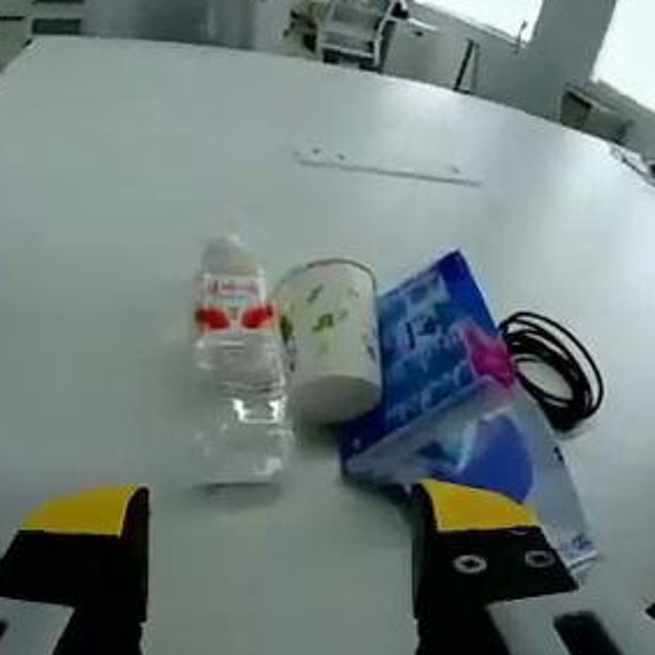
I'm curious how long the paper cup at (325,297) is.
3.7 inches

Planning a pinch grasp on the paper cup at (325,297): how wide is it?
2.0 inches

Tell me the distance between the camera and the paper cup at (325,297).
10.9 inches

